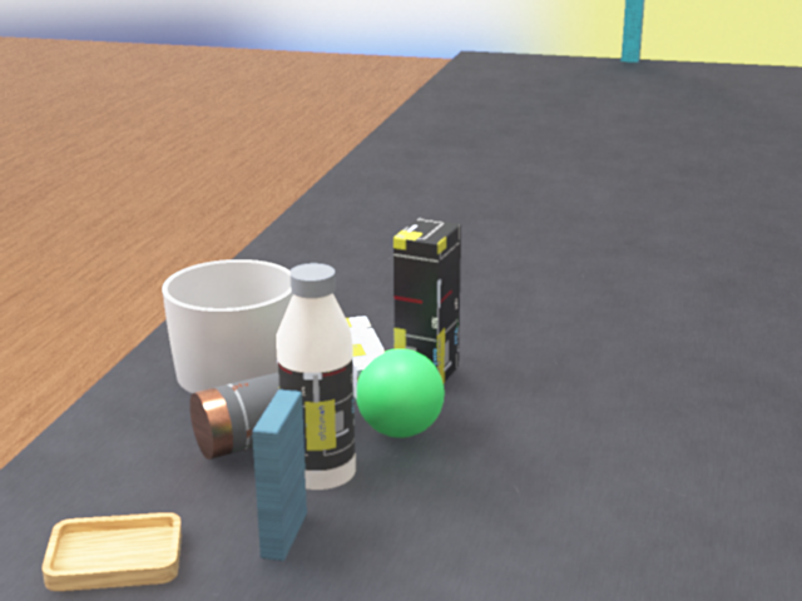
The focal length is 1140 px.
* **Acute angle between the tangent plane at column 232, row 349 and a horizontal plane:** 86°
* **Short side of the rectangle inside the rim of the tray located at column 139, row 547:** 5.2 cm
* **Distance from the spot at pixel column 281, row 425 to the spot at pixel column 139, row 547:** 13.0 cm
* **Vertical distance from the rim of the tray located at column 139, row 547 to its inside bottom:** 0.8 cm
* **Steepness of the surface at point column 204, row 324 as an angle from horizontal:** 88°
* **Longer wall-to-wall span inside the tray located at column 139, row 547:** 7.3 cm
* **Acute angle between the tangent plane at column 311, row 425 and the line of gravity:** 0°
